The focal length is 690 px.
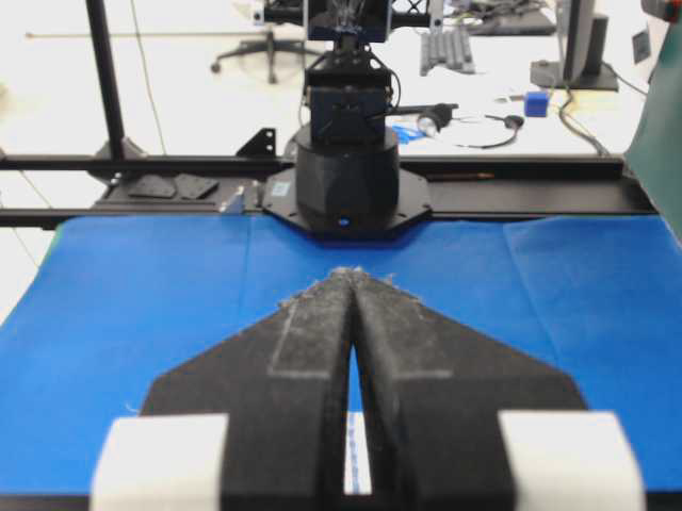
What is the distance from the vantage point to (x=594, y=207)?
82.6 cm

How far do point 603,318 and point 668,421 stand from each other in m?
0.13

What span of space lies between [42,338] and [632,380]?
505mm

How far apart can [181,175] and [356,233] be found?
29.2 centimetres

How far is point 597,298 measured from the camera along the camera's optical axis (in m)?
0.67

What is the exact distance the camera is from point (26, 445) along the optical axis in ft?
1.65

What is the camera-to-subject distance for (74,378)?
0.57 m

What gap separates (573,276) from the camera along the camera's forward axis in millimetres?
701

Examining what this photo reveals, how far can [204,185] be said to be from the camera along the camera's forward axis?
87.5cm

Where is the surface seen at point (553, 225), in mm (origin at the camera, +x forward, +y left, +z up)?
(794, -248, 46)

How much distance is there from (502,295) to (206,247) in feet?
1.04

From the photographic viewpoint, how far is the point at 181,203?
2.748ft

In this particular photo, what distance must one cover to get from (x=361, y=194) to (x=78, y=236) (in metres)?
0.32

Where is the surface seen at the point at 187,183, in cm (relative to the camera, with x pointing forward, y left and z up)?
(88.2, 19.1, 10.4)

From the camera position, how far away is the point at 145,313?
0.64 metres

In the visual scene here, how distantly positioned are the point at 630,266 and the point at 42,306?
587mm

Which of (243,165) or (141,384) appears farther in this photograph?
(243,165)

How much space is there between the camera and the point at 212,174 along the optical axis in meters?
0.91

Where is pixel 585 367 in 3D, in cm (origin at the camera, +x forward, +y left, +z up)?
(57.7, -20.7, -8.5)
